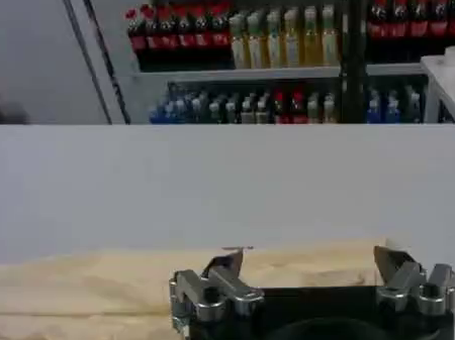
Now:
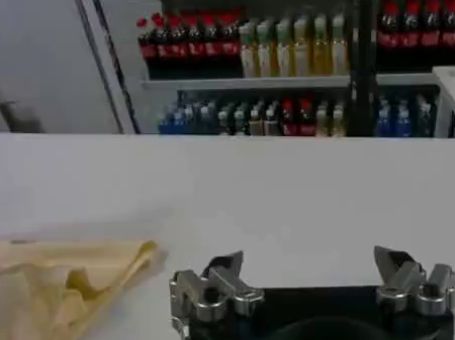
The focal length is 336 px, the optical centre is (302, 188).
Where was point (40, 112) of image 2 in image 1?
[27, 106]
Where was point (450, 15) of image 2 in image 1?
[438, 6]
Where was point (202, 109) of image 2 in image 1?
[194, 101]
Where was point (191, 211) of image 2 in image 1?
[190, 195]
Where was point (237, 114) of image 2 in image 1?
[228, 106]
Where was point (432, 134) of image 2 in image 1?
[421, 122]
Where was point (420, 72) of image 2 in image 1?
[408, 62]
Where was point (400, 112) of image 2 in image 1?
[390, 102]
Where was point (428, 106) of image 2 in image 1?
[417, 96]
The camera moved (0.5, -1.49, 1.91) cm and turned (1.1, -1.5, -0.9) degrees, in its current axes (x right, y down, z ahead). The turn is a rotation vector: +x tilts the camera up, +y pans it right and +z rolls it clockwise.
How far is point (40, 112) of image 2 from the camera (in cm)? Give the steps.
Match in image 1: (27, 106)
Lens distortion: small
With the camera's turn undone = (27, 106) rotated by (-1.1, 1.5, 0.9) degrees = (44, 110)
Disparity in x = 44 - 40 = 4 px, too small to triangulate
Depth by eye ≈ 230.1 cm
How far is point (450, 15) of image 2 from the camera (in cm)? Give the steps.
Match in image 1: (438, 6)
Lens distortion: small
With the camera's turn undone = (438, 6) rotated by (-1.1, 1.5, 0.9) degrees = (450, 15)
Disparity in x = 450 - 450 = 0 px, too small to triangulate
Depth by eye ≈ 116.0 cm
